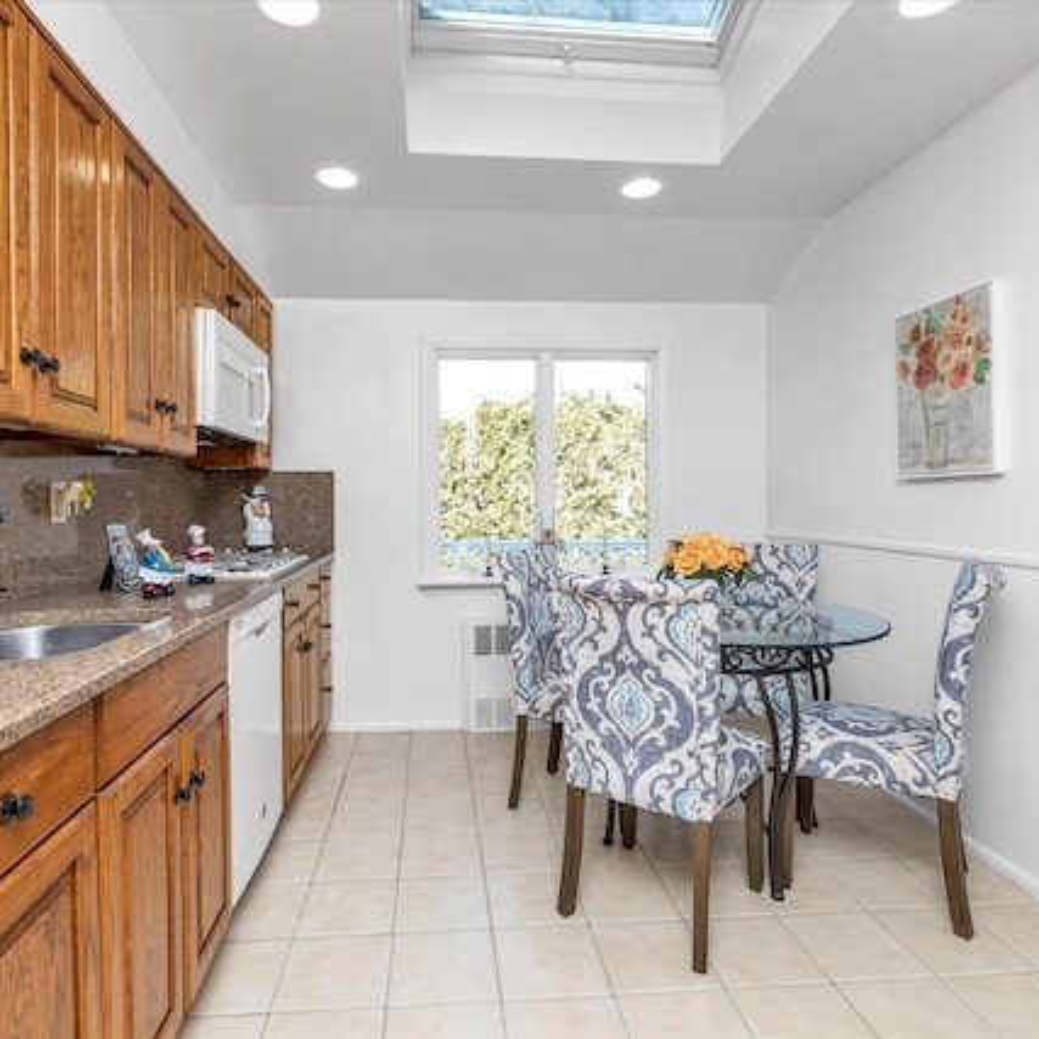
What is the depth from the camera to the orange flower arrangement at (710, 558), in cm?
214.3
